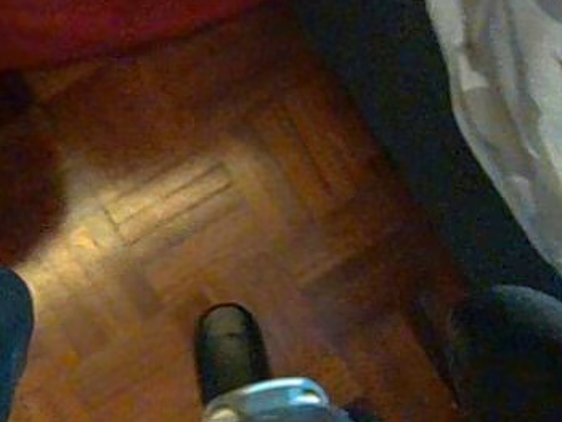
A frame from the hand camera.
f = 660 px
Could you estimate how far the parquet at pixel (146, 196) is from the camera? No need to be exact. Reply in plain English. 64 cm.
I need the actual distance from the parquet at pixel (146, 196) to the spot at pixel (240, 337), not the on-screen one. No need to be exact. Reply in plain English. approx 17 cm
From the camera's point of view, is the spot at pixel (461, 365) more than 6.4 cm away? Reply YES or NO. YES
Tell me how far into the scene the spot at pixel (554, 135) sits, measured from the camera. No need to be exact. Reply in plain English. Close to 36 cm.
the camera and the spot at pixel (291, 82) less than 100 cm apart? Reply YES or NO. YES
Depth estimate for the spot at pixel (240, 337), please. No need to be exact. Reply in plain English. Its depth is about 61 cm.
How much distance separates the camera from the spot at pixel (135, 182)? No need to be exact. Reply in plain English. Maybe 63 cm.
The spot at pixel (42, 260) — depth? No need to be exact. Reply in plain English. Its depth is about 61 cm.
